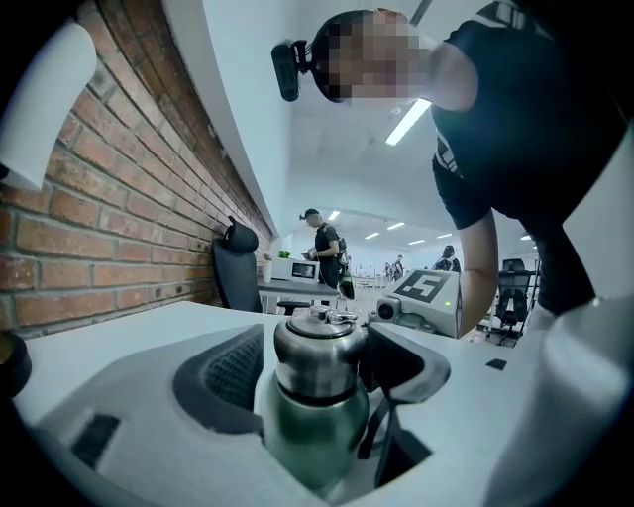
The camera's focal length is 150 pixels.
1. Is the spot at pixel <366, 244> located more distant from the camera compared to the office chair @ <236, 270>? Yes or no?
yes
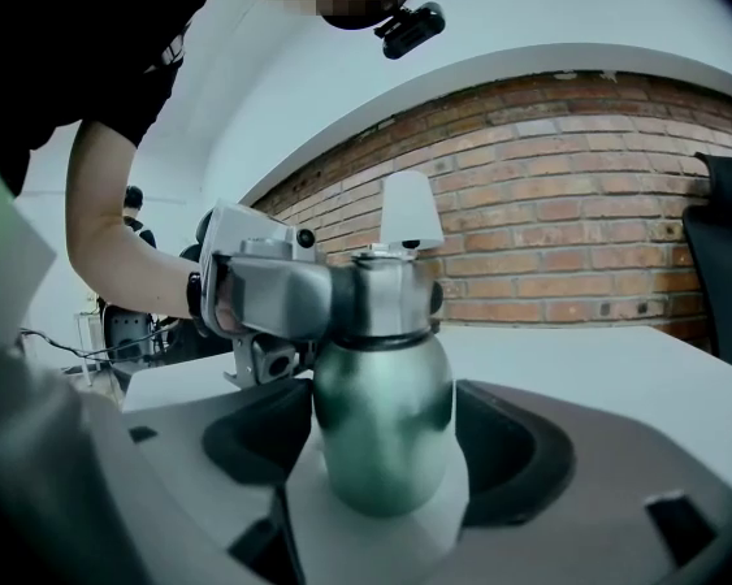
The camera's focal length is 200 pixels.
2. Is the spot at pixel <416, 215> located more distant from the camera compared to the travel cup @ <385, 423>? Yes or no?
yes
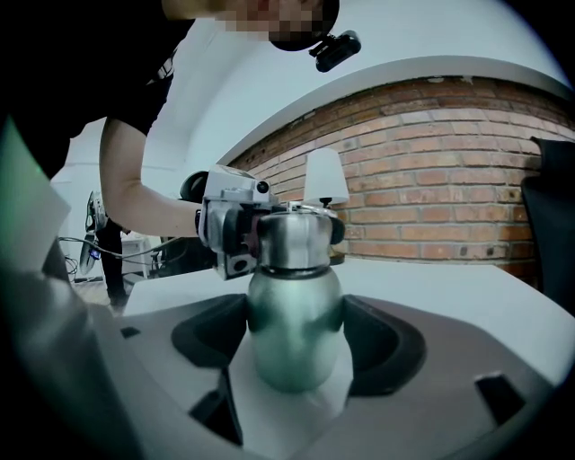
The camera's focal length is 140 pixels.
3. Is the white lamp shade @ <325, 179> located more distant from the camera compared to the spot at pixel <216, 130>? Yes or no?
no
